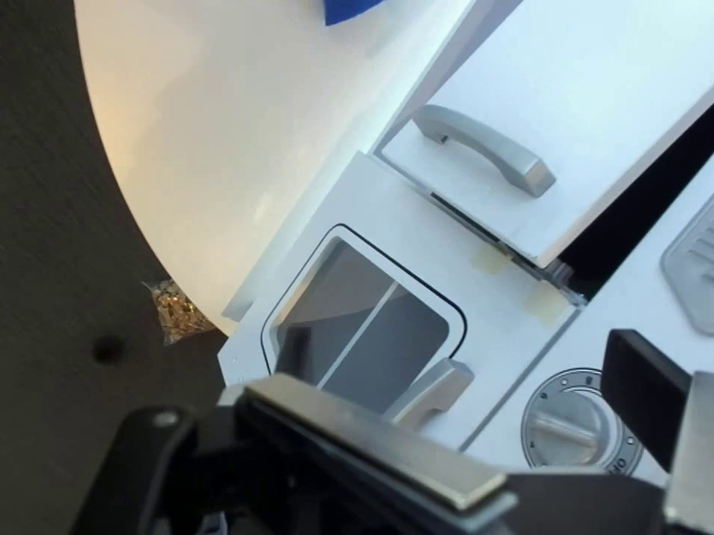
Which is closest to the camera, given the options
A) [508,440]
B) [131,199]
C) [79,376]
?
[508,440]

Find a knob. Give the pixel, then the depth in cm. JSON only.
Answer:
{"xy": [567, 427], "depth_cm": 25.2}

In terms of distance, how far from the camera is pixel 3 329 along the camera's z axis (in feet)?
4.189

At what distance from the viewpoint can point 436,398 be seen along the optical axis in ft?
1.006

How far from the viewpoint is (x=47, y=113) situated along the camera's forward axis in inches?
43.84

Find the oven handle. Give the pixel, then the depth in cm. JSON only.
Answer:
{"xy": [430, 394], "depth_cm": 30.5}

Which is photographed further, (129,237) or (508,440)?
(129,237)

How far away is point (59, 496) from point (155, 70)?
4.981ft

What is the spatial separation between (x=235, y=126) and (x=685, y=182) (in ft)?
1.256

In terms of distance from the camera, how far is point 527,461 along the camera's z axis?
0.871 ft

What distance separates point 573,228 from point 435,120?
113 millimetres

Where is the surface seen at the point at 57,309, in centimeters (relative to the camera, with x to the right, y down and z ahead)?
(-71.6, 10.1, 130.2)

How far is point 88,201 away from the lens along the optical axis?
1219 millimetres

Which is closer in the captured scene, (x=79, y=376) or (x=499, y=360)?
(x=499, y=360)

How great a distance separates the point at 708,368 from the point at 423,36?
1.424ft

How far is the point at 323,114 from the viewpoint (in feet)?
1.797

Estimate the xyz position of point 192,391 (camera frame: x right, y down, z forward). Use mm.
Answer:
(-470, 354, 1553)

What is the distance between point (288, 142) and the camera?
54.6cm

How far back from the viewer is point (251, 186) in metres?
0.553
